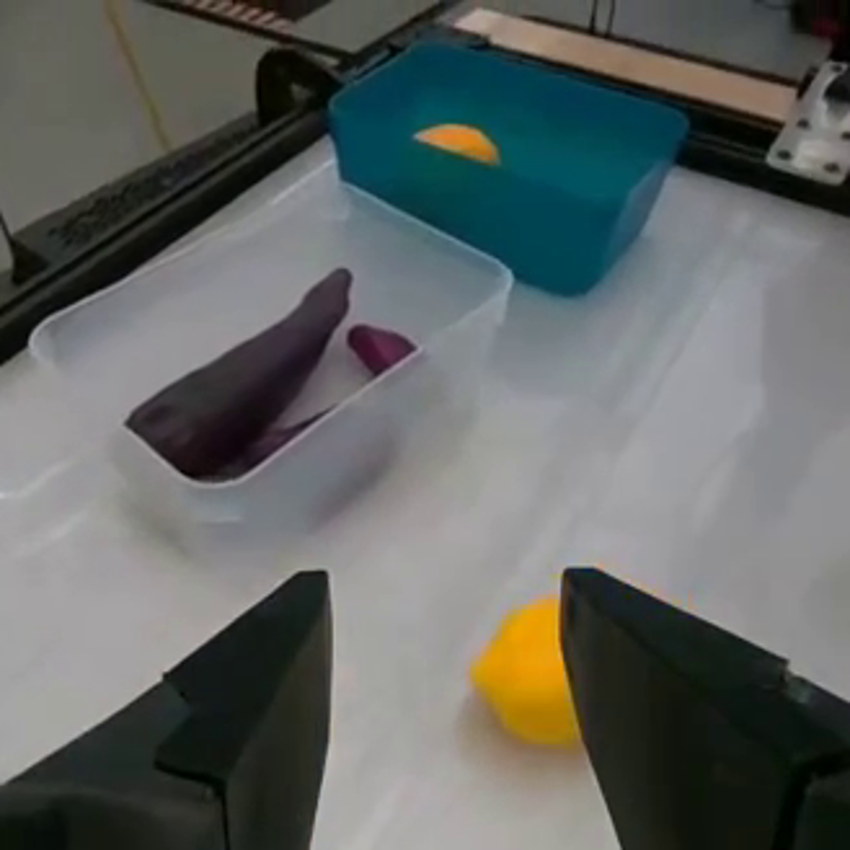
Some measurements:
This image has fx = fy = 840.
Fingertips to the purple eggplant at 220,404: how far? roughly 0.257 m
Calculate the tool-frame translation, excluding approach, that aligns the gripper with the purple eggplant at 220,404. To line the gripper up with the purple eggplant at 220,404 in its own frame, it should move 0.071 m to the left and 0.038 m down.
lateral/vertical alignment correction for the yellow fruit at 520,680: Move 0.042 m to the right and 0.105 m down.
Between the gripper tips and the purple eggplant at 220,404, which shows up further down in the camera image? The gripper tips are further down in the camera image.
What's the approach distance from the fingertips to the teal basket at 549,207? Approximately 0.365 m.
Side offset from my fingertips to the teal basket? Looks like 0.086 m to the right.
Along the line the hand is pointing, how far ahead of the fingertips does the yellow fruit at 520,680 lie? 0.143 m more.
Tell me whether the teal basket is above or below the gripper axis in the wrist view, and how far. Estimate: 0.036 m up.
